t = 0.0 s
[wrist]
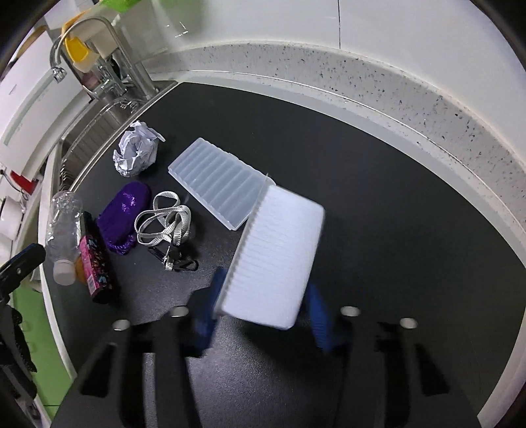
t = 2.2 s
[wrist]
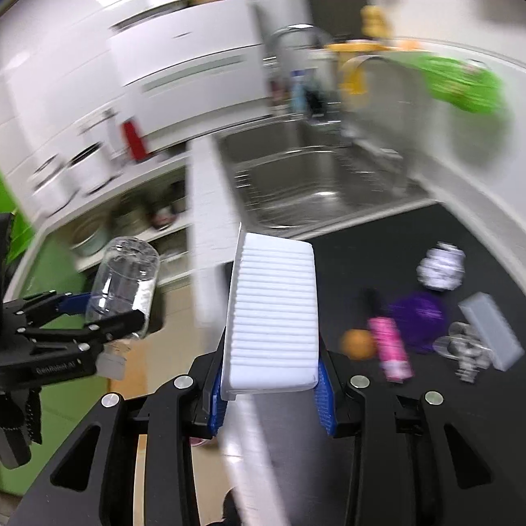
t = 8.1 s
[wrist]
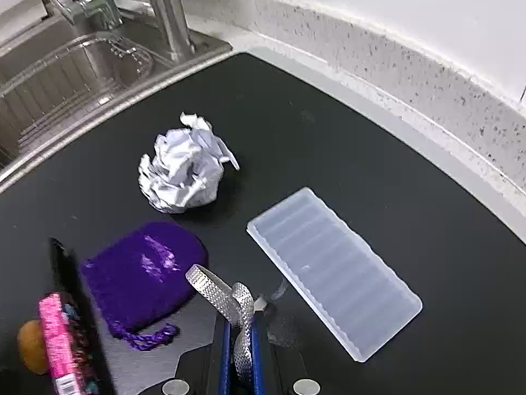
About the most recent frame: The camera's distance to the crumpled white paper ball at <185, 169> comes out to 20 centimeters.
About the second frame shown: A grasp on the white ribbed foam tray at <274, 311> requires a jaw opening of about 4 centimeters.
